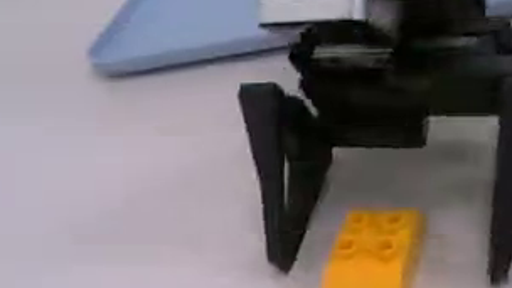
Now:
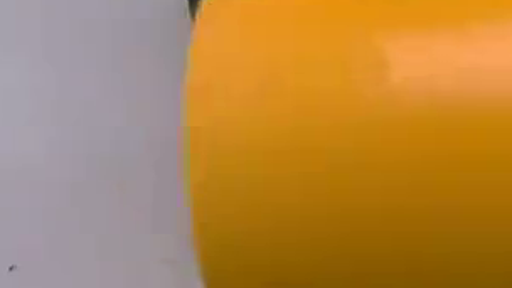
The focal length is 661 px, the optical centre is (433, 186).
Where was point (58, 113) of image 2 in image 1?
out of view
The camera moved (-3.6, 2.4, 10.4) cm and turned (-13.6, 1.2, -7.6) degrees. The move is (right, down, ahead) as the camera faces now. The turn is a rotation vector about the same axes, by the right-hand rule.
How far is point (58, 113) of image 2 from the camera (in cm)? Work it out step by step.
In image 1: out of view, so can't triangulate
Depth by eye ≈ 15.0 cm
